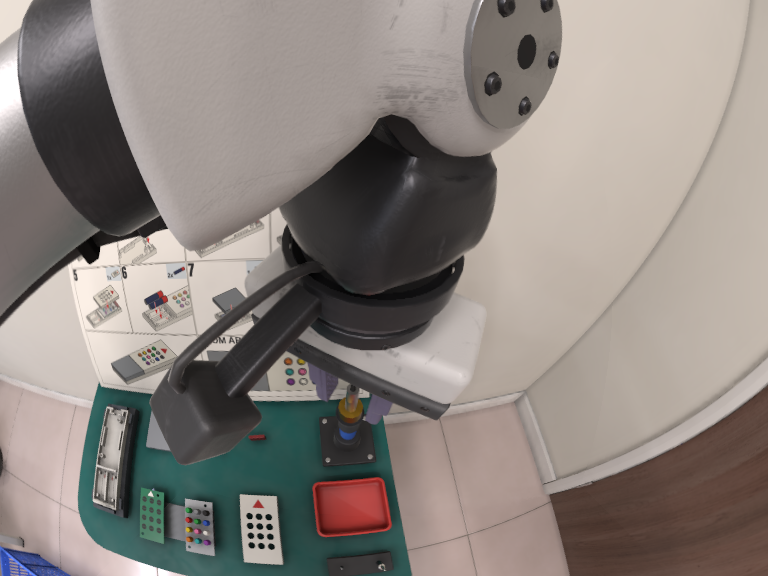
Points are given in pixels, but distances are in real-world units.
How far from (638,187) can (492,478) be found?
113.8 cm

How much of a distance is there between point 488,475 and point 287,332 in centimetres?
125.8

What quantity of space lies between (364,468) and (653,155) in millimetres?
735

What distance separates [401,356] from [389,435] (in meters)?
1.111

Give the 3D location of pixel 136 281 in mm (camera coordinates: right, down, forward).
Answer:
(-292, -8, 257)

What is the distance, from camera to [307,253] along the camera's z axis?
3.31 inches

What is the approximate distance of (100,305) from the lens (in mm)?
250

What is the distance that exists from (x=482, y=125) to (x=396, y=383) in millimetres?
106

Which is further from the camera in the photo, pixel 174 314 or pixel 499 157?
pixel 499 157

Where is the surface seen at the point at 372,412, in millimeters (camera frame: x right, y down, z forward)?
(-8, 89, 195)

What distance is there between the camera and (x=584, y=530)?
64.5 cm

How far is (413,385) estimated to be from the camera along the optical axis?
0.120 meters

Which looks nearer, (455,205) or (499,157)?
(455,205)

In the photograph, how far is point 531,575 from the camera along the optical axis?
0.641m

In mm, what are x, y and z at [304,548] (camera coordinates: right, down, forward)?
(-87, 285, 220)

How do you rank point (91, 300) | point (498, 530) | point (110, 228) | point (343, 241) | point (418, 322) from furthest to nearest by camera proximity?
point (498, 530) → point (91, 300) → point (418, 322) → point (343, 241) → point (110, 228)

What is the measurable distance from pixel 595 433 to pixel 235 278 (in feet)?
3.721

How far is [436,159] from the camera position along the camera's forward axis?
60 mm

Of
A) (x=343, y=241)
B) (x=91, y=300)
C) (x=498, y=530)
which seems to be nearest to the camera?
(x=343, y=241)

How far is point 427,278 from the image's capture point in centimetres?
9.3

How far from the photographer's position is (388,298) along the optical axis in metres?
0.094

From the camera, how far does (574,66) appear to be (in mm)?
252

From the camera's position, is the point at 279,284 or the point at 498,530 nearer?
the point at 279,284
